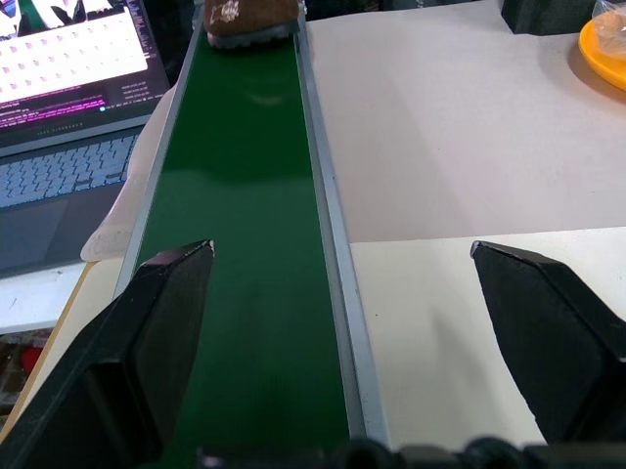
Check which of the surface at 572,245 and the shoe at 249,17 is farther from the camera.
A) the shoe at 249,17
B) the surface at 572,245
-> A) the shoe at 249,17
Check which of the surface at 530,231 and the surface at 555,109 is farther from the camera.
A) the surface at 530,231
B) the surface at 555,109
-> B) the surface at 555,109
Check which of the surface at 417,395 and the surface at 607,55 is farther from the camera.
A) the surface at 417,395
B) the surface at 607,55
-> B) the surface at 607,55
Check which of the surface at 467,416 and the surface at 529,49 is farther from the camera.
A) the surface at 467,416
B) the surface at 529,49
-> B) the surface at 529,49
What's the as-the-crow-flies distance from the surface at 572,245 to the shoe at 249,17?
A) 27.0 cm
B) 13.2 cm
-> A) 27.0 cm
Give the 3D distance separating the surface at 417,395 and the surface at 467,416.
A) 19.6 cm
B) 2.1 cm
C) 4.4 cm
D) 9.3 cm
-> B) 2.1 cm
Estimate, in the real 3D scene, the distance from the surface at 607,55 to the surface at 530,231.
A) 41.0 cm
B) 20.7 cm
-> B) 20.7 cm
